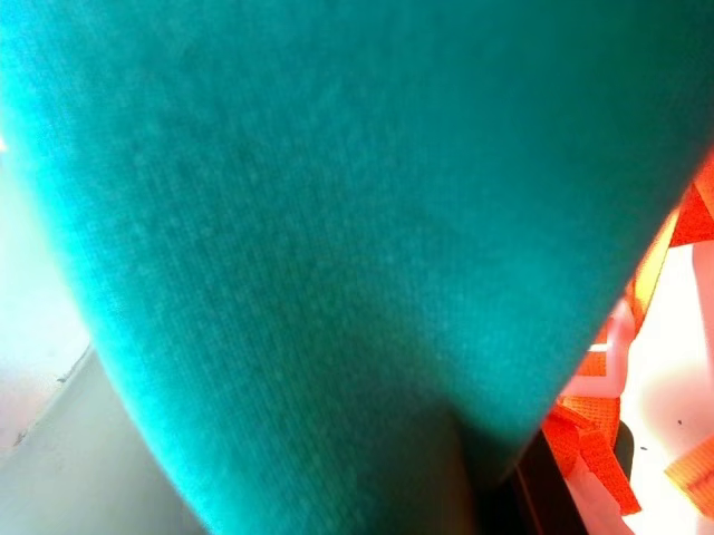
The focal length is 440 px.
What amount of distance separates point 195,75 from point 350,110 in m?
0.017

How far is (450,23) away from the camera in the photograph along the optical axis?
0.048 meters

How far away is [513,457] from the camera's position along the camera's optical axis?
0.199ft

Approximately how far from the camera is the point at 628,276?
0.189 feet

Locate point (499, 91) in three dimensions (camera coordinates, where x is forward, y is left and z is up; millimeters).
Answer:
(51, -17, 20)

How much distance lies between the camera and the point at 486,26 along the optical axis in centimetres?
4.8

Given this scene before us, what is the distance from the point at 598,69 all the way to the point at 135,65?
0.052m

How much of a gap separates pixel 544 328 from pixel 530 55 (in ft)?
0.108

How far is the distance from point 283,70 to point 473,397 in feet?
0.152

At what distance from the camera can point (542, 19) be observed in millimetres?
49

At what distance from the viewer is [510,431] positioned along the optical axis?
0.195ft

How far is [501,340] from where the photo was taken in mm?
56

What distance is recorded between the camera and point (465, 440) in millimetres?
60

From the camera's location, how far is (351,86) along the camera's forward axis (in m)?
0.048

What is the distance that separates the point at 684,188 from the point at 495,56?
0.032 m

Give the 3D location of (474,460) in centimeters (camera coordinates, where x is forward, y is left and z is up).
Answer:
(6.1, -1.7, -2.7)

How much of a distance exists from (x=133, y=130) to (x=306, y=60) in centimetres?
2.0

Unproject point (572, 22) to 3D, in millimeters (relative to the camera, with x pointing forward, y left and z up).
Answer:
(49, -25, 28)
